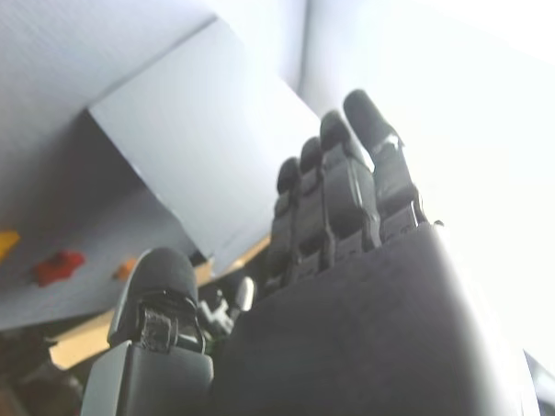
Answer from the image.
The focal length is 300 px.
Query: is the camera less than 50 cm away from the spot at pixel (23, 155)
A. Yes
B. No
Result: A
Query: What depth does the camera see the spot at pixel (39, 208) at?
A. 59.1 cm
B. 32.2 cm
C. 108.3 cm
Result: B
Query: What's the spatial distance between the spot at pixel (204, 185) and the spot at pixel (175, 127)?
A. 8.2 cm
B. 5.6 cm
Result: B
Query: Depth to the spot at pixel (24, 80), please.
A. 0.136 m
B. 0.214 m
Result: B
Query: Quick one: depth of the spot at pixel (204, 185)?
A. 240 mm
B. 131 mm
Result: A
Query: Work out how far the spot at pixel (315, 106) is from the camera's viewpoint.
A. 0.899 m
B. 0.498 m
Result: B
